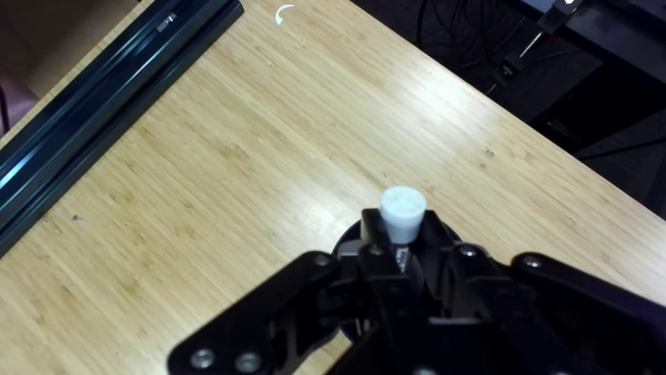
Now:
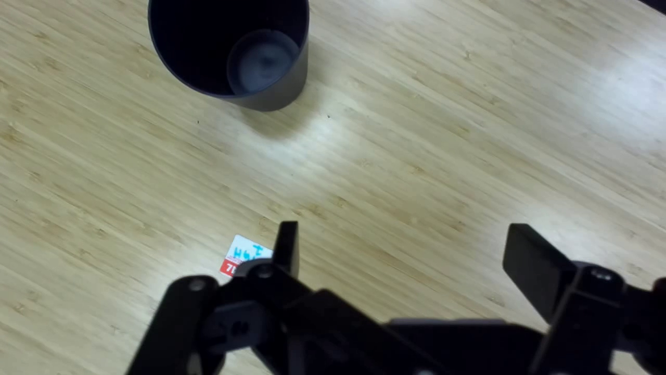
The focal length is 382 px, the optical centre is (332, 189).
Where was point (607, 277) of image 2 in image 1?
on the gripper
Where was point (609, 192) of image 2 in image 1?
out of view
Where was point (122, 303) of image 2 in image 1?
out of view
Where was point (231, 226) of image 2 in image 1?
out of view
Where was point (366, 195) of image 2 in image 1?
out of view
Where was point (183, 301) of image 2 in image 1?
on the gripper
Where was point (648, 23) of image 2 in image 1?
out of view
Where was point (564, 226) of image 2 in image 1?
out of view
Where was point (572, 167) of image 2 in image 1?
out of view
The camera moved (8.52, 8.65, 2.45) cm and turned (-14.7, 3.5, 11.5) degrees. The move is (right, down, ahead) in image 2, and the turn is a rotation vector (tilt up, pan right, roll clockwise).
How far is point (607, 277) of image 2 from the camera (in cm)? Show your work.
Same point in image 1: it moves with the camera, so can't triangulate
Depth ≈ 11.4 cm
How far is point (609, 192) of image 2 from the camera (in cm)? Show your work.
Same point in image 1: out of view, so can't triangulate
Depth ≈ 32.1 cm
